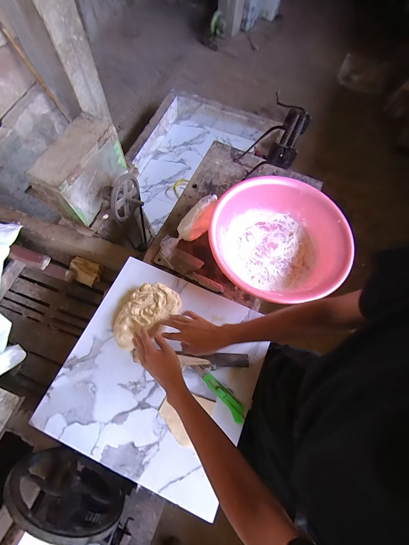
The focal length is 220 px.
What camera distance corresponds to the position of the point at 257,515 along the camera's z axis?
288 mm

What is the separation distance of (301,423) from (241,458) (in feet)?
0.39

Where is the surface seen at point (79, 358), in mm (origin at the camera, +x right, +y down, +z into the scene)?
(-340, 234, 603)

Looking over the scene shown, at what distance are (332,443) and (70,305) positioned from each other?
110.6 cm

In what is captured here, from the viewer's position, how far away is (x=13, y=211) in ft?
3.27

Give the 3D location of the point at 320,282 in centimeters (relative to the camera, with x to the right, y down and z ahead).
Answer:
(33.2, 2.8, 63.2)

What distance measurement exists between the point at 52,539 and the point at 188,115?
2605 mm

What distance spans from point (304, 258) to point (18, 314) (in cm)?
123.2

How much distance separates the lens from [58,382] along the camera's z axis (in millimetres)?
580

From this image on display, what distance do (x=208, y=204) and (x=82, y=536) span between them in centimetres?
79.9

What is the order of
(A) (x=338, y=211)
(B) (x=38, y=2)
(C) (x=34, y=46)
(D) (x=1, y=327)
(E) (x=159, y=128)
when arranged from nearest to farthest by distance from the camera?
(A) (x=338, y=211), (D) (x=1, y=327), (B) (x=38, y=2), (C) (x=34, y=46), (E) (x=159, y=128)

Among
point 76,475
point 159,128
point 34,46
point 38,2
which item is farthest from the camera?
point 159,128

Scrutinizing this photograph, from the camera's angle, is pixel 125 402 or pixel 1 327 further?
pixel 1 327

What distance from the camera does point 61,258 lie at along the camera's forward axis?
111.8cm

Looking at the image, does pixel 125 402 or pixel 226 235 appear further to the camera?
pixel 226 235

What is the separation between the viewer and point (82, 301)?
1.05 meters

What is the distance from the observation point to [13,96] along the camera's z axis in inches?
49.69

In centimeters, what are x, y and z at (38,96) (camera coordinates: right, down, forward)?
(-102.1, -108.5, 136.4)

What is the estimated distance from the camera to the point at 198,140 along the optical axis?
6.774 feet

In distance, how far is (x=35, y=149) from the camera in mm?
1361

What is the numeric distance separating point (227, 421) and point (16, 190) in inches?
65.02

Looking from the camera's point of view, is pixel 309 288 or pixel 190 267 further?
pixel 190 267

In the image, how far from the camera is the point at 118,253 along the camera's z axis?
98.7cm
